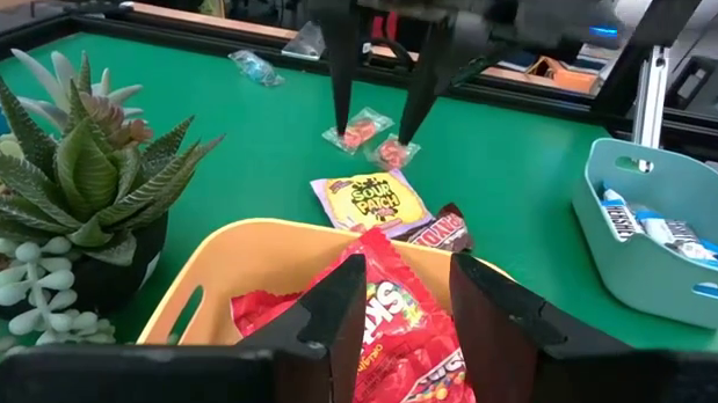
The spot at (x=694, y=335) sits 0.246 m from the camera.
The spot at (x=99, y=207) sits 0.151 m from the camera.
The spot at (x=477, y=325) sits 0.082 m from the camera.
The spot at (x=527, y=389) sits 0.061 m from the camera.
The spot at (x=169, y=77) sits 0.428 m from the camera.
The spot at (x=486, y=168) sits 0.373 m from the camera.
